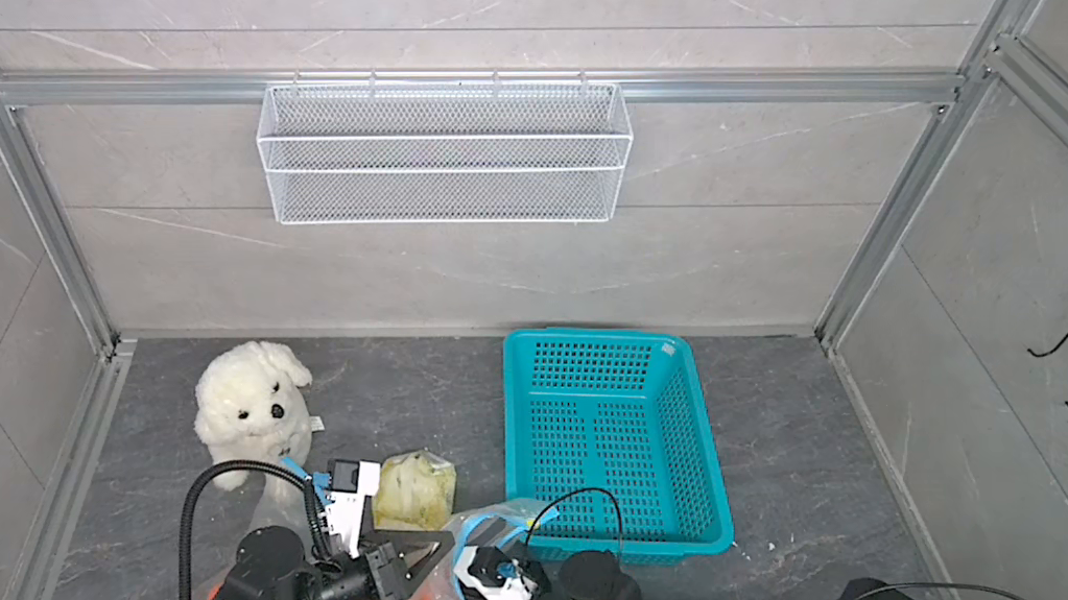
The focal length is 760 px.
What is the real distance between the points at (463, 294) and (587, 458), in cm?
33.6
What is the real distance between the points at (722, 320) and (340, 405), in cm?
64.6
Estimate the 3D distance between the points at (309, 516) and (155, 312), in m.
0.702
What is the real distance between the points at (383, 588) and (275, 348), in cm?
38.1
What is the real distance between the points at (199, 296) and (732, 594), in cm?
88.6
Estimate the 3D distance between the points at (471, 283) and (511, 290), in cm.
6.5
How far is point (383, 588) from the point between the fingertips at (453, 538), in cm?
10.8
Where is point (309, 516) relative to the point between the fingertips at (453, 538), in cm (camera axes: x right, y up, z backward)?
-13.0, 3.7, 9.0
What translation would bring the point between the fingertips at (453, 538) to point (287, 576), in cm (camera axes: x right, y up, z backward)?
-14.0, -0.5, 14.1
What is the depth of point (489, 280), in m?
1.193
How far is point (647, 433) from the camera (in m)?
1.099
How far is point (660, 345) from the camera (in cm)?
109.2
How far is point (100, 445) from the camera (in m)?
1.107
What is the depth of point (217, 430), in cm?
91.2
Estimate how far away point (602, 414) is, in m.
1.123
